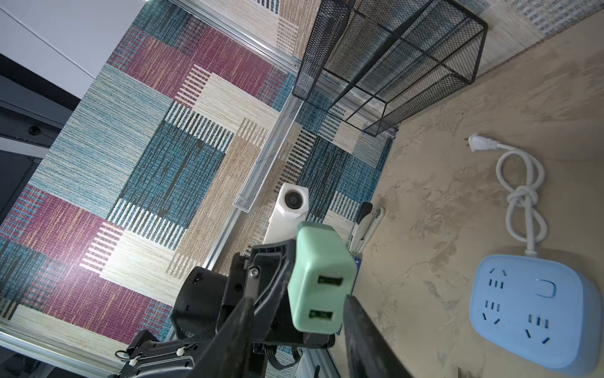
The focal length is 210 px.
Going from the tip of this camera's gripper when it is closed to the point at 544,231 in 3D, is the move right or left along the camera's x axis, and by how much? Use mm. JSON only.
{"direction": "right", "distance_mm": 302}

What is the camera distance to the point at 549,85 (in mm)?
331

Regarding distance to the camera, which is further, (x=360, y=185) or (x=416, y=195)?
(x=360, y=185)

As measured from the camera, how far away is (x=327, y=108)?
0.79 meters

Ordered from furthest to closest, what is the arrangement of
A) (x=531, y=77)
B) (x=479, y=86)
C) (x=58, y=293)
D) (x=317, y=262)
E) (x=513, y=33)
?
(x=58, y=293), (x=479, y=86), (x=513, y=33), (x=531, y=77), (x=317, y=262)

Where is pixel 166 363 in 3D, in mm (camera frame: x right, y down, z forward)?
(-178, 223, 286)

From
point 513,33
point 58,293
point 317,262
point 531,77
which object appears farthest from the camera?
point 58,293

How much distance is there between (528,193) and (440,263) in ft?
0.53

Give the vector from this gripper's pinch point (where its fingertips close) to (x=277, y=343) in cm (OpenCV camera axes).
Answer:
(-1.5, 6.4, 7.1)

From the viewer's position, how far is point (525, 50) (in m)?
0.41

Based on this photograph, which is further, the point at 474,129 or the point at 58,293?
the point at 58,293

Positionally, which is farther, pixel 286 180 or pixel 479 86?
pixel 286 180

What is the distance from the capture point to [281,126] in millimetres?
711

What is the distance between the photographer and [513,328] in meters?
0.23

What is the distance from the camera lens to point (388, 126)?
1.994ft

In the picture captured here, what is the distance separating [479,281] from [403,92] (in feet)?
1.74

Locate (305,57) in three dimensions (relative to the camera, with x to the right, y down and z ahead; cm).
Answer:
(1.8, -31.0, 54.7)

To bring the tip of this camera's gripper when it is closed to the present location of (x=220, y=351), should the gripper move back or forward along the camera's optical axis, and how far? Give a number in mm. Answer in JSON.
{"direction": "back", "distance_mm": 31}

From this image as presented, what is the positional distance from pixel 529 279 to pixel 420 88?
1.663ft

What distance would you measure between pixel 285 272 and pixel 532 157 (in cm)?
39.6

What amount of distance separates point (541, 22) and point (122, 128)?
39.77 inches

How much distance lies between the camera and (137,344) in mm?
346

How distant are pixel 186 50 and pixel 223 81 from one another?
150mm

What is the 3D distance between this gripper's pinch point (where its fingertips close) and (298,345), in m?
0.10

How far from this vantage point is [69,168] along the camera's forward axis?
61.8cm

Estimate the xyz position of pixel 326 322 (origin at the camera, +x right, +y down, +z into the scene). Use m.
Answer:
(0.014, 0.064, 0.106)

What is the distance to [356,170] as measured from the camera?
792 mm
